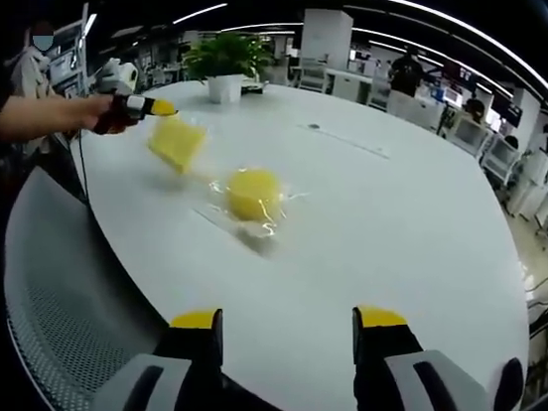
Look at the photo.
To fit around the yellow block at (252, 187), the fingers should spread 7.5 centimeters.
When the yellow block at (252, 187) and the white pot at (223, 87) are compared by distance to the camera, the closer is the yellow block.
